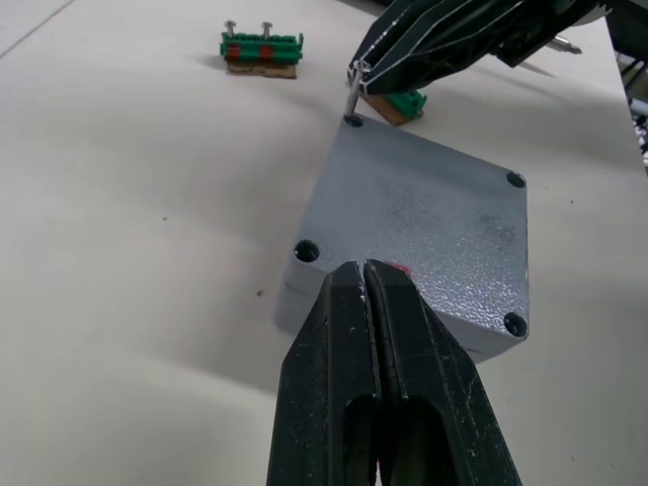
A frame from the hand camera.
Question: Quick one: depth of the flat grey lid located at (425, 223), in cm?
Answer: 13.7 centimeters

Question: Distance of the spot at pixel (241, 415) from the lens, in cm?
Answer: 13.9 centimeters

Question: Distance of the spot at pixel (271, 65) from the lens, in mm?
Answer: 247 millimeters

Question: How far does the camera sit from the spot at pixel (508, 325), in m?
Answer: 0.126 meters

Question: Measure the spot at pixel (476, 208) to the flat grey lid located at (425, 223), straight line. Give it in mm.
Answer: 24 millimeters

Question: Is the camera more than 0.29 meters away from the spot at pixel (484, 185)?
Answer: no

